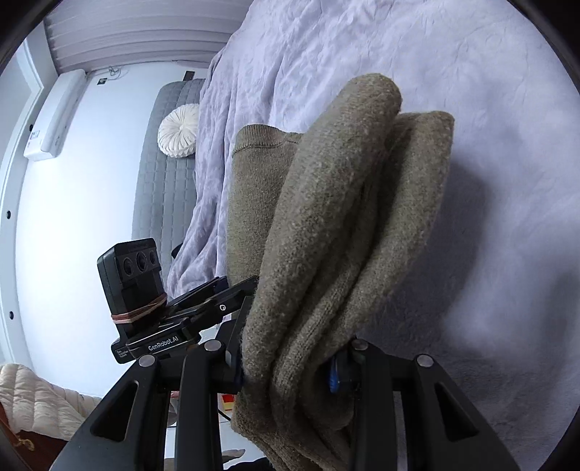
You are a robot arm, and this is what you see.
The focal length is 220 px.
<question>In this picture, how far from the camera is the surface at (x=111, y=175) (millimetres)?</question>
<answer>1142 mm</answer>
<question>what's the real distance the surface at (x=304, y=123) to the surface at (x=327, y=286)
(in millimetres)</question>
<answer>299 mm</answer>
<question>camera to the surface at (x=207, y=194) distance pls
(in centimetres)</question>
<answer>81.4 cm</answer>
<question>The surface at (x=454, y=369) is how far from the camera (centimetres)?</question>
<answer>9.1 cm</answer>
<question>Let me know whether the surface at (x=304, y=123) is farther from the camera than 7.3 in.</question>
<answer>yes</answer>
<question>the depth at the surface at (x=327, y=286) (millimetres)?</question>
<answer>74 mm</answer>
